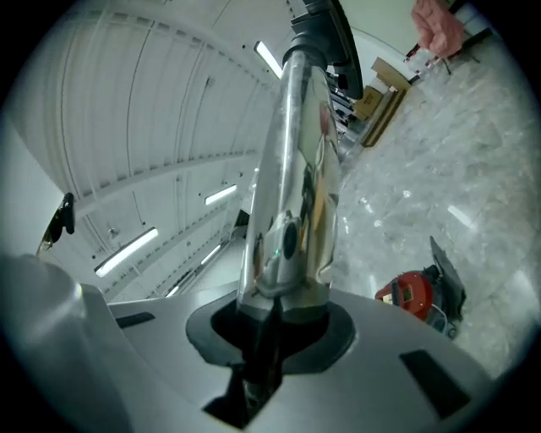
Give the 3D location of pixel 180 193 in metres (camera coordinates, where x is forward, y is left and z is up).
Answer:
(2.210, 1.798, 0.463)

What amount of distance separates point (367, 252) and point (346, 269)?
322mm

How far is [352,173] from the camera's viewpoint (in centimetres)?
281.8

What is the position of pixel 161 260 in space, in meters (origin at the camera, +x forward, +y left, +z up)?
(2.589, 2.826, -1.137)

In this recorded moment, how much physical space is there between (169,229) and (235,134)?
263.9 centimetres

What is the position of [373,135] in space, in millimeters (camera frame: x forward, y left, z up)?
(2256, -2412, 1916)

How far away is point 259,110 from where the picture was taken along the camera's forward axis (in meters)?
2.694

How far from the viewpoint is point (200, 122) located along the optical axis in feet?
5.394

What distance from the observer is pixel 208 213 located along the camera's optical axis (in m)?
3.720

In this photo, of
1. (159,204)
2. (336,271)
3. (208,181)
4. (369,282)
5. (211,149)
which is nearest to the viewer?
(369,282)

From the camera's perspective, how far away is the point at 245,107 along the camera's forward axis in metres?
2.257

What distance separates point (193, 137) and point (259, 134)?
7.411 ft

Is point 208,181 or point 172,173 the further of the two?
point 208,181

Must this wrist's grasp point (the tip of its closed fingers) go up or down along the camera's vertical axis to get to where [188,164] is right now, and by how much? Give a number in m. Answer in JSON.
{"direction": "up", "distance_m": 0.935}

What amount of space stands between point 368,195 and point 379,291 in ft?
5.670

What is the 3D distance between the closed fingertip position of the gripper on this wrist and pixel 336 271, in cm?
172.0

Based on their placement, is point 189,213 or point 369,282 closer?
point 369,282

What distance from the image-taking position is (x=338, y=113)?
5.594 metres

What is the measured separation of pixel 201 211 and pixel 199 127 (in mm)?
2237

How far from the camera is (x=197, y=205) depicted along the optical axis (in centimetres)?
297.2

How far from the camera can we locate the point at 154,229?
162.6 cm

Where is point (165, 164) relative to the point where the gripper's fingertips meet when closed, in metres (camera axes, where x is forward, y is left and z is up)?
(1.443, 1.614, 0.850)

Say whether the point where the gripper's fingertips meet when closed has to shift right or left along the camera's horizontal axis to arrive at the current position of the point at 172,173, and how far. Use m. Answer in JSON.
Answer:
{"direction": "left", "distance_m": 1.479}

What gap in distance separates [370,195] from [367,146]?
6.729ft

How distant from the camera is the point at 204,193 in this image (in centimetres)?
297.4

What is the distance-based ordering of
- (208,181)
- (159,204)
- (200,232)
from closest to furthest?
(159,204), (208,181), (200,232)

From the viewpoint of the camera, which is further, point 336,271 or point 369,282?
point 336,271
